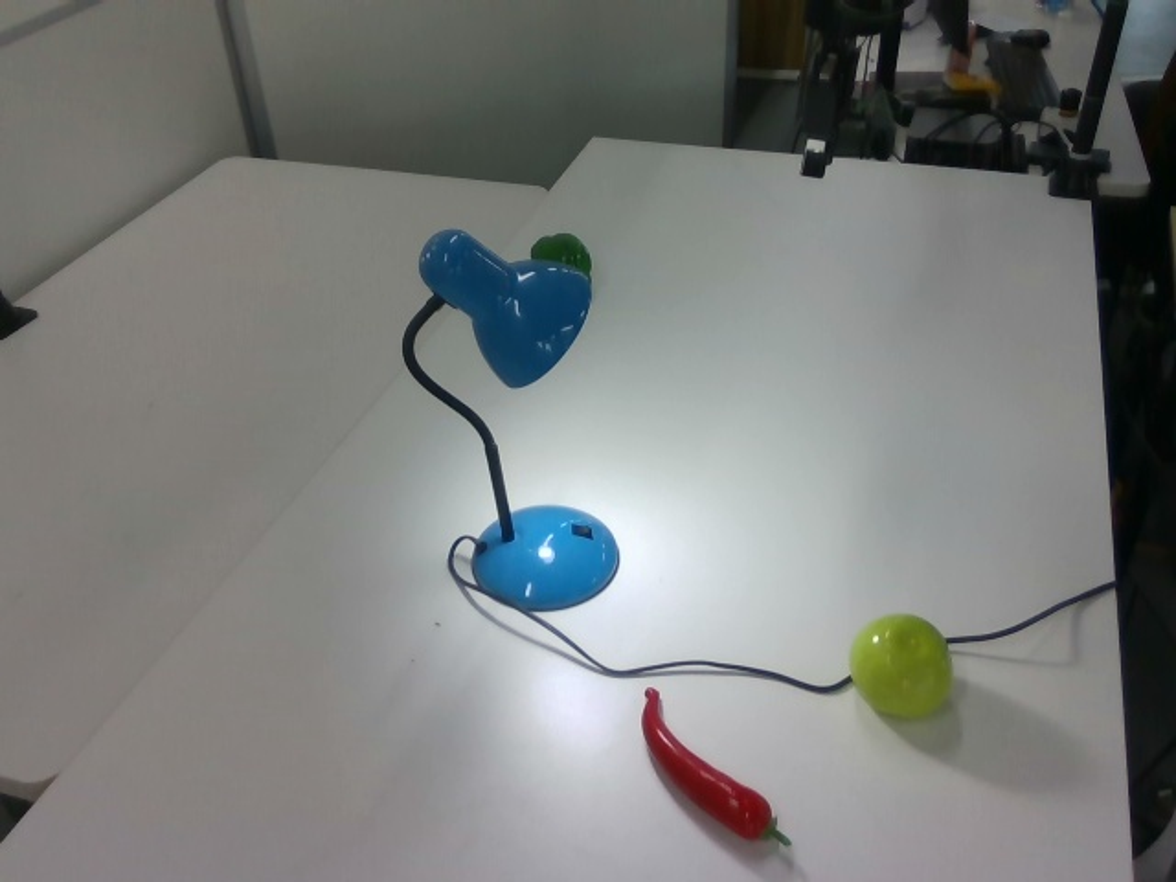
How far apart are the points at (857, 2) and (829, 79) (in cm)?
6.5
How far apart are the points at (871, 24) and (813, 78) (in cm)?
6.7
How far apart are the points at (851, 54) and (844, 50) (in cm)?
4.2
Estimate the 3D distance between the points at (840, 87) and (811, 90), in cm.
4.5
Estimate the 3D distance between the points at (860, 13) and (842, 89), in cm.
6.6
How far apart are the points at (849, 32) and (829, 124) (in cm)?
7.6
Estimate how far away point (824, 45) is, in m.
0.955
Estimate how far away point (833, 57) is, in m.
0.957
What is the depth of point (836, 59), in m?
0.956
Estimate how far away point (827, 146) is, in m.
1.008
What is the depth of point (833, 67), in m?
0.951
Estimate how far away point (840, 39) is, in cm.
94.8
